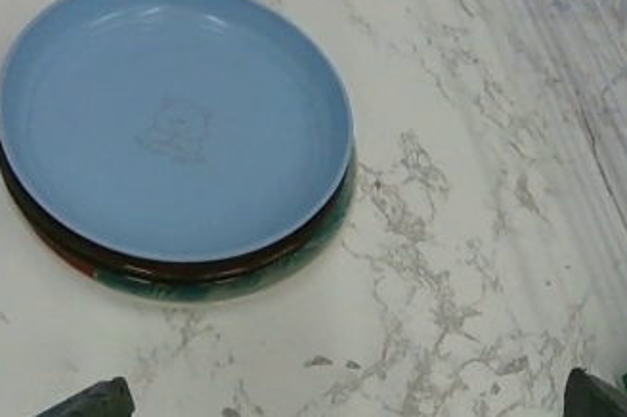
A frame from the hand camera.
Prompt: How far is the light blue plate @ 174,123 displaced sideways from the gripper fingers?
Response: 105 millimetres left

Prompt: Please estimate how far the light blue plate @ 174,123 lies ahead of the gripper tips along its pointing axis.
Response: 287 millimetres

